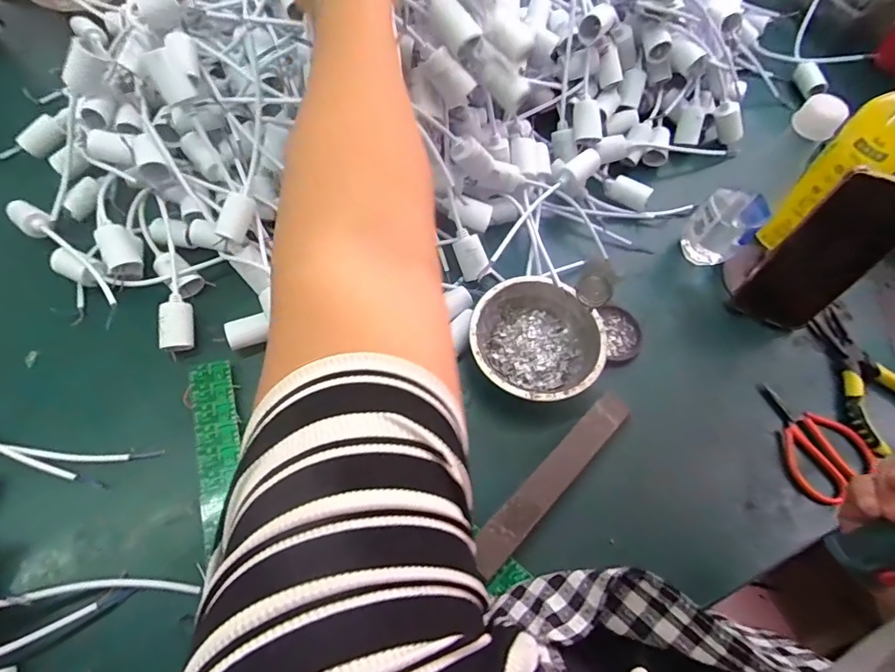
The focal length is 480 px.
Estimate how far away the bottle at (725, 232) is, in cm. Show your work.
Opposite edges: (685, 259), (760, 194)
Actual size: about 10.8 cm
Size in the image = sqrt((760 - 685)^2 + (259 - 194)^2) = 99 px
Distance = focal length * actual size / size in the image = 480 * 10.8 / 99 = 52.4 cm
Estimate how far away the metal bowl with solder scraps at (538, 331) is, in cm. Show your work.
Opposite edges: (469, 339), (606, 339)
Actual size: about 13.4 cm
Size in the image = 606 - 469 = 137 px
Distance = focal length * actual size / size in the image = 480 * 13.4 / 137 = 46.9 cm
